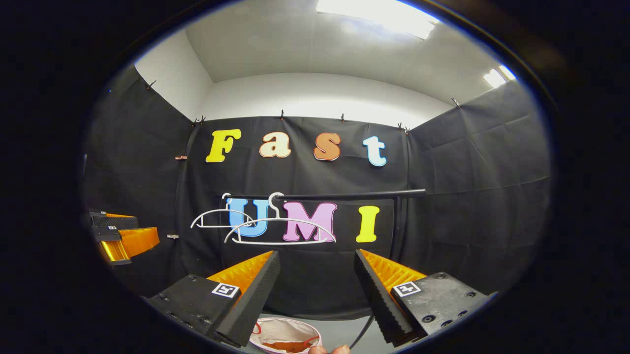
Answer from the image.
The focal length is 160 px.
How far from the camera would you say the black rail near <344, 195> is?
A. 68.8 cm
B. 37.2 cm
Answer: B
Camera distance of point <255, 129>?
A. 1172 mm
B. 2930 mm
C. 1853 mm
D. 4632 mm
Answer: A
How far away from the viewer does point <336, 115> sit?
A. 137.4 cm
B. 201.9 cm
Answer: A
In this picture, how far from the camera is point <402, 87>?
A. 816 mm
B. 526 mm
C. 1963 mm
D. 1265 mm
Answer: C
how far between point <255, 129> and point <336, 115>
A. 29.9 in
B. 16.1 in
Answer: A
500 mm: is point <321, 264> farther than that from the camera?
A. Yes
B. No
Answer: A
